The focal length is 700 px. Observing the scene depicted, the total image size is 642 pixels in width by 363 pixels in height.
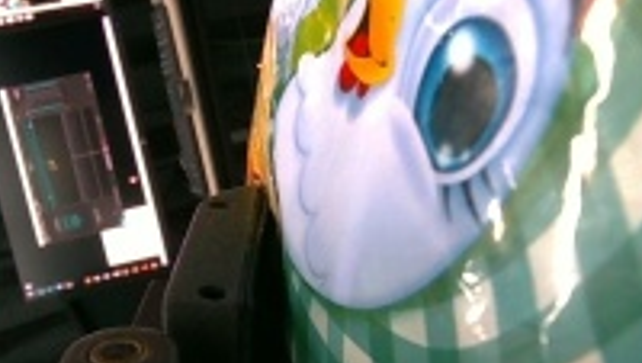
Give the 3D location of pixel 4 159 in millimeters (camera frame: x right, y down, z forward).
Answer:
(-760, -52, 1680)

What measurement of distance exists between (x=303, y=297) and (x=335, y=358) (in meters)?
0.011

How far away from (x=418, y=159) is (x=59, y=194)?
1.748 meters

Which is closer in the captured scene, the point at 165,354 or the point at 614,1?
the point at 614,1

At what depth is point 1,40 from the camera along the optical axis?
5.362 feet

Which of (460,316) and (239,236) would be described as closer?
(460,316)

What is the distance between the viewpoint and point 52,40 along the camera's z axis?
5.401 feet

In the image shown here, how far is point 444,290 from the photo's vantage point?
66 mm

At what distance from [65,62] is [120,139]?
0.700 ft

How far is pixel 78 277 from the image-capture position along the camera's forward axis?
1719 mm

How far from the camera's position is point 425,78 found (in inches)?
2.76

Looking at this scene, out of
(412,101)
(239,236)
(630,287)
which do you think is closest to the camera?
(630,287)

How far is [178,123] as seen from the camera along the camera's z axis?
5.531ft

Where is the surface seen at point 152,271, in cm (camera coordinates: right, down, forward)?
(-42.0, 22.6, 172.7)

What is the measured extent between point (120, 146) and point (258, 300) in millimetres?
1664

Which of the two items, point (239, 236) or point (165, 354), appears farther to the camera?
point (239, 236)

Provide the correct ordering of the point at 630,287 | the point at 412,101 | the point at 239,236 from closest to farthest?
the point at 630,287 → the point at 412,101 → the point at 239,236

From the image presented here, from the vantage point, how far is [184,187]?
5.913 feet

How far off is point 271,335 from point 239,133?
162.5cm

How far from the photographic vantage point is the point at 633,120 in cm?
5.1

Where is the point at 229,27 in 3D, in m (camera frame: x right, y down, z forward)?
(-0.244, -0.407, 1.905)

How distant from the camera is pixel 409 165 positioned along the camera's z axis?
0.236 ft

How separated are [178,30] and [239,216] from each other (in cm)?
127.7
